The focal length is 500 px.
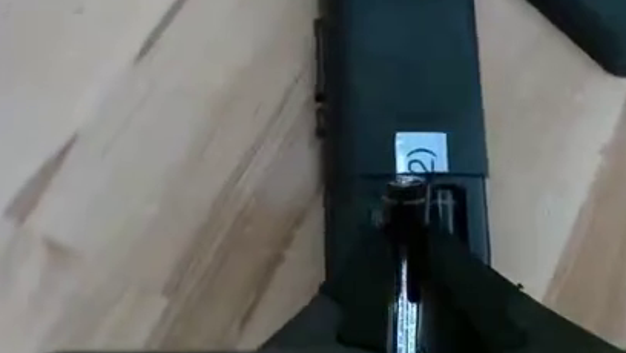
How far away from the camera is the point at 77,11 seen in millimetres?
133

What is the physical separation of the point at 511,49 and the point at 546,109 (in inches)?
0.83

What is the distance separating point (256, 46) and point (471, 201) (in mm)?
70

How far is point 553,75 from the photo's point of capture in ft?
0.479

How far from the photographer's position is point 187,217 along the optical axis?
0.420 feet

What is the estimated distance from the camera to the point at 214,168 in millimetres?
131

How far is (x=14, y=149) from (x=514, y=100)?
134 millimetres

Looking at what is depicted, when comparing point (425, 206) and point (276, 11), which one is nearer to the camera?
point (425, 206)

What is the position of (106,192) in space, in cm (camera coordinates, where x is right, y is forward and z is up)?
(-5.0, 12.7, -0.4)

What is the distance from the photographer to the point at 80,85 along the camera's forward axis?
0.130 meters

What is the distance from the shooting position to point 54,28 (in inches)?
5.18

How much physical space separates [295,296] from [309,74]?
2.34 inches

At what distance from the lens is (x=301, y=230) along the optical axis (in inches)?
5.14

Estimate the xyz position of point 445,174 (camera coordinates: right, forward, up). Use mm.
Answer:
(32, 117, 1)

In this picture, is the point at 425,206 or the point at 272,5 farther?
the point at 272,5

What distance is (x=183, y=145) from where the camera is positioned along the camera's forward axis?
0.131 m
